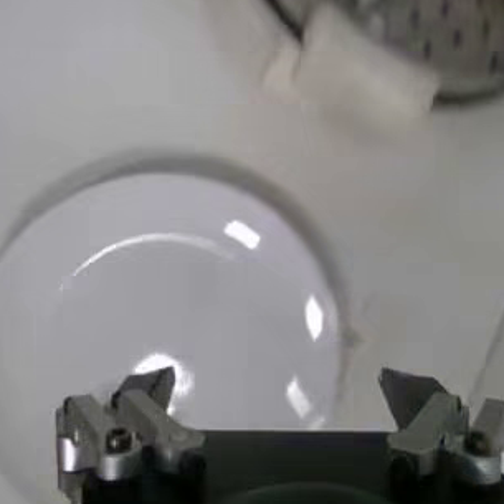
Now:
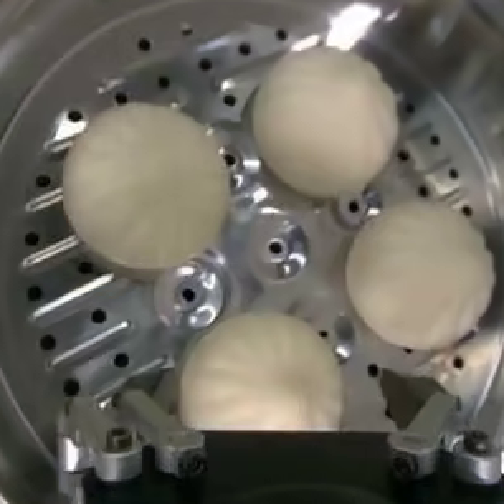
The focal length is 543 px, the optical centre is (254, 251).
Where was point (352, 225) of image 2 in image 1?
out of view
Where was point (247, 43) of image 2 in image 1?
out of view
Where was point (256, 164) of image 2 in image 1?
out of view
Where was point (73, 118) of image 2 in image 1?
out of view
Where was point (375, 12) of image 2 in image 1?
out of view
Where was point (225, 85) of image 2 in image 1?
out of view
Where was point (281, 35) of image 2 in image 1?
out of view
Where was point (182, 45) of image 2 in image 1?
out of view
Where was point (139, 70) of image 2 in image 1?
out of view
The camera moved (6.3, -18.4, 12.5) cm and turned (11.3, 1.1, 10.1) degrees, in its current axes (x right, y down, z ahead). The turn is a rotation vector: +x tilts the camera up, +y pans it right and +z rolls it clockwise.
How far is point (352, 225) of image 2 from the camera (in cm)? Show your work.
Same point in image 1: out of view, so can't triangulate
Estimated depth ≈ 28.1 cm
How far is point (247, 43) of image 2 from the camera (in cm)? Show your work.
Same point in image 1: out of view, so can't triangulate
Estimated depth ≈ 29.3 cm
